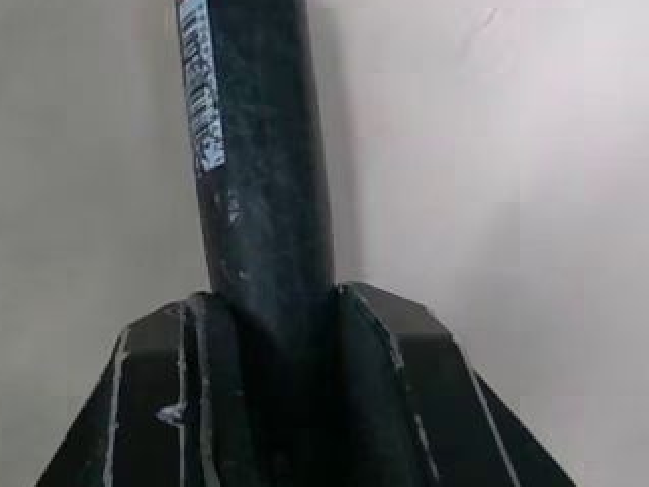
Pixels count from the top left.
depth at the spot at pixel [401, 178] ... 123 mm
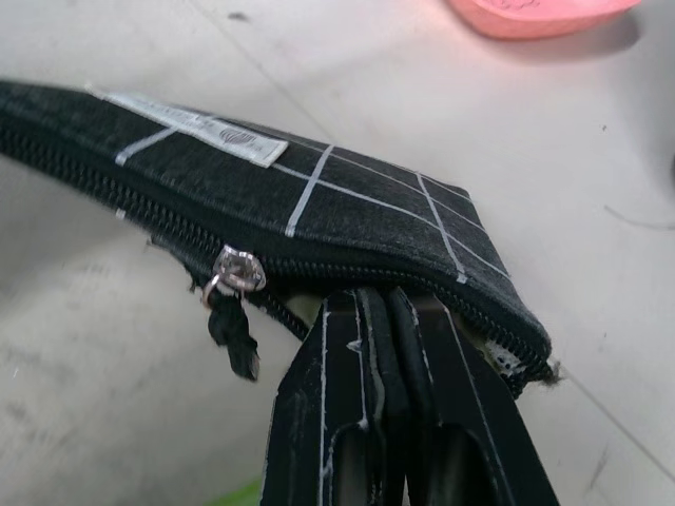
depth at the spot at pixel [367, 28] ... 265 mm
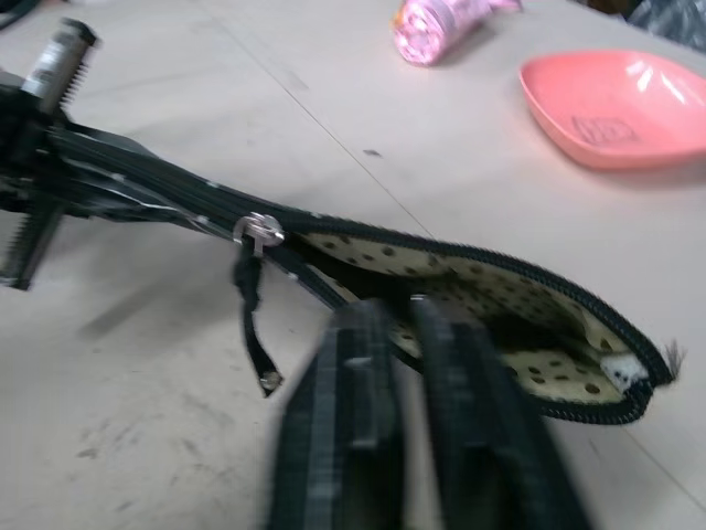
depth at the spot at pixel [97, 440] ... 192 mm
